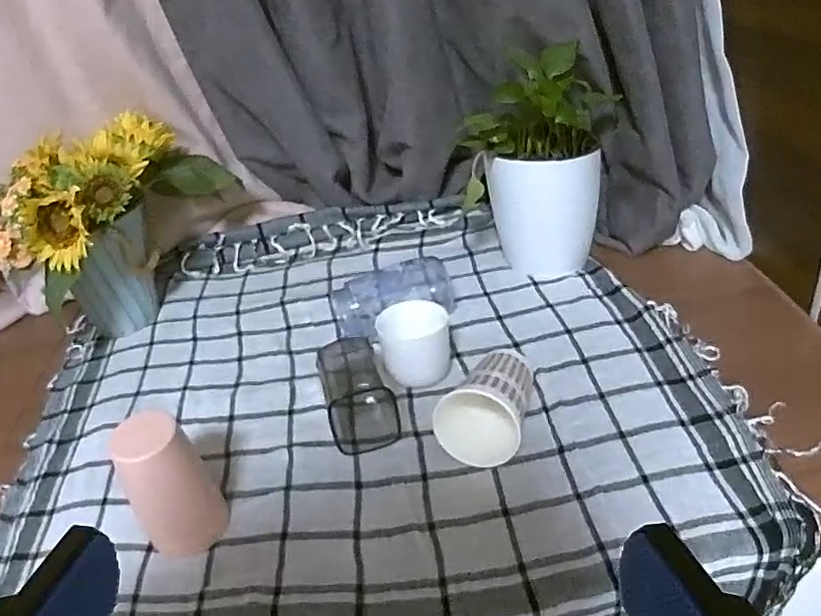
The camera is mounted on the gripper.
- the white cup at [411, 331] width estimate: 6.6 centimetres
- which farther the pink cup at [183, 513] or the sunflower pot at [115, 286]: the sunflower pot
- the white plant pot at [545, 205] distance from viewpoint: 66.0 centimetres
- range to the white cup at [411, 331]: 57.5 centimetres
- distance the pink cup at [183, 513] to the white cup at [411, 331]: 26.3 centimetres
